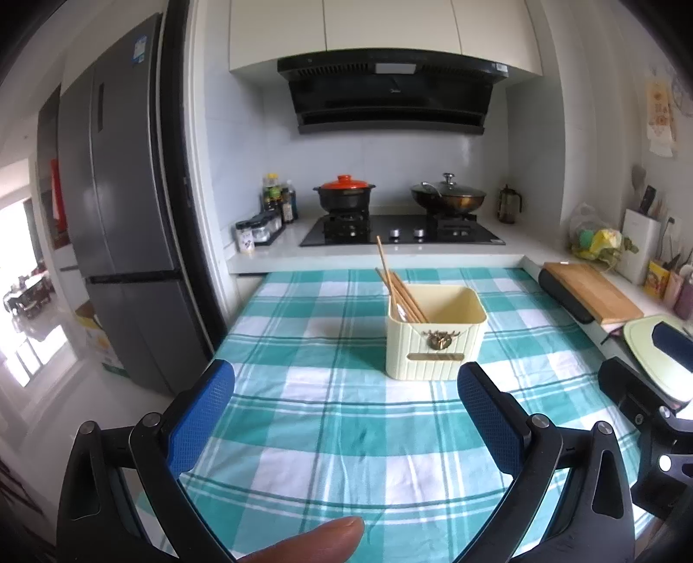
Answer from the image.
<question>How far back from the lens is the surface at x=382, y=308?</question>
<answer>658 mm.</answer>
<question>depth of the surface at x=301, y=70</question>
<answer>761 mm.</answer>
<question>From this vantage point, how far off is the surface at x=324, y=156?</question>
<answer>1217 mm.</answer>
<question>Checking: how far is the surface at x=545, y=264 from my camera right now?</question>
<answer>654 mm.</answer>
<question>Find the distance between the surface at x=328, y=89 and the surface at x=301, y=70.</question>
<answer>173 mm.</answer>
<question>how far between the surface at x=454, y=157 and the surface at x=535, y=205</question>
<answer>472 mm.</answer>
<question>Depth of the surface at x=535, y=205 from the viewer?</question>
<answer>934 mm.</answer>
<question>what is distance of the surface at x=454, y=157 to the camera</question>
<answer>1158 mm.</answer>
